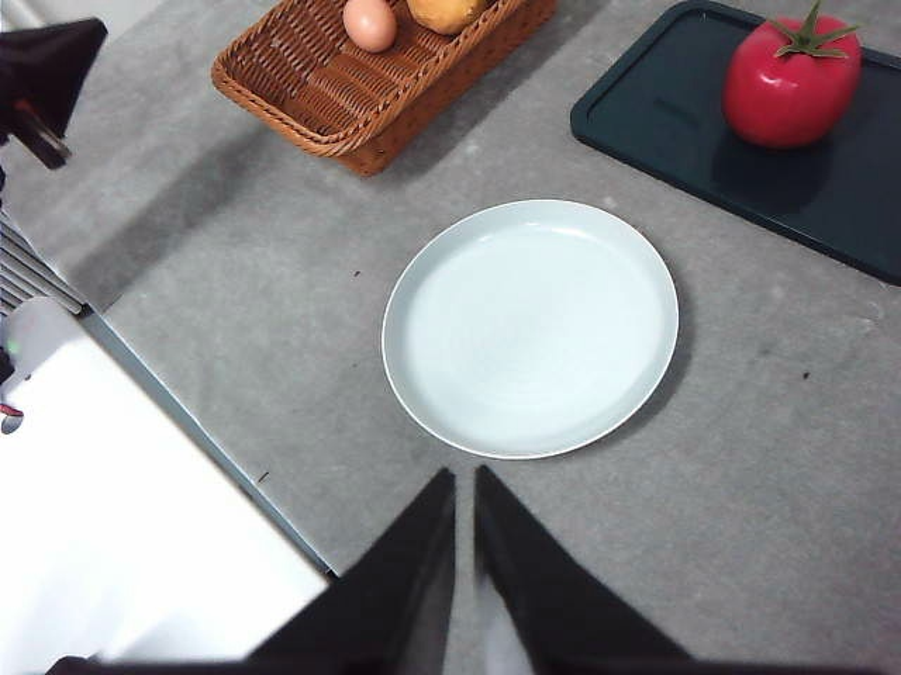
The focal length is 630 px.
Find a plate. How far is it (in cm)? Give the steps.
Location: (531, 328)
Endpoints: (382, 329), (677, 329)
Size in the image = 677 − 382 = 295 px
Real size ≈ 18.4 cm
Distance = focal length × real size ÷ size in the image = 630 × 18.4 ÷ 295 = 39.3 cm
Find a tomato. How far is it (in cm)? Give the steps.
Location: (789, 79)
Endpoints: (738, 47), (845, 110)
Size in the image = √((845 − 738)² + (110 − 47)²) = 124 px
Real size ≈ 7.4 cm
Distance = focal length × real size ÷ size in the image = 630 × 7.4 ÷ 124 = 37.6 cm
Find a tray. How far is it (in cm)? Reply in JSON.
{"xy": [662, 118], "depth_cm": 46.2}
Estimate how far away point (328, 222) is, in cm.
50.2
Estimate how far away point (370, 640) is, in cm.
6.9
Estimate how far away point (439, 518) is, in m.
0.099
